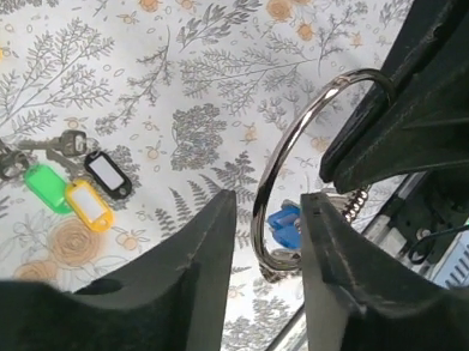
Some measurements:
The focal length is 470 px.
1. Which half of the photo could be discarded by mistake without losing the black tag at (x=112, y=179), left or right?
right
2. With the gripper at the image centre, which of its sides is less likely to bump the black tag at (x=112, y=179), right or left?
right
